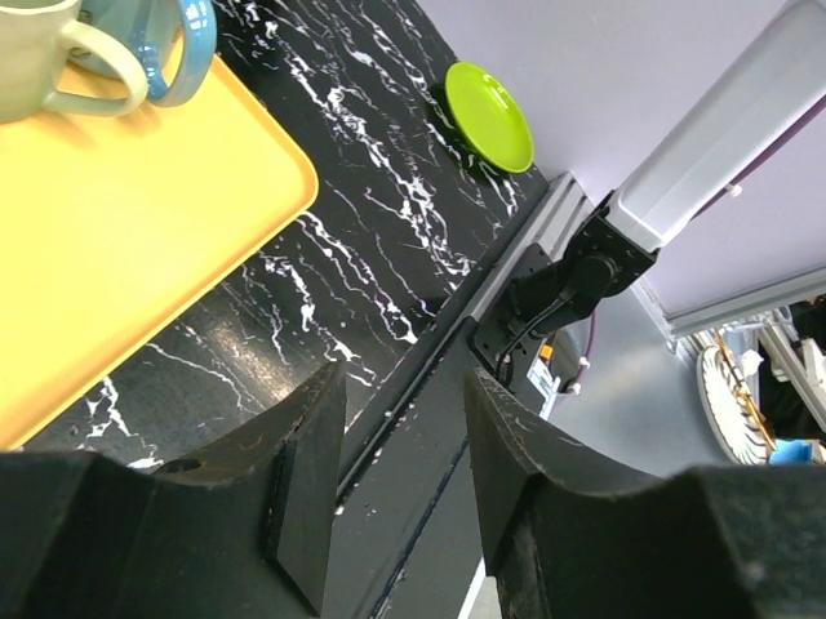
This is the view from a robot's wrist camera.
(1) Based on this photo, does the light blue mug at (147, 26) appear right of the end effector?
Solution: no
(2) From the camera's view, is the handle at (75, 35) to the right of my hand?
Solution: no
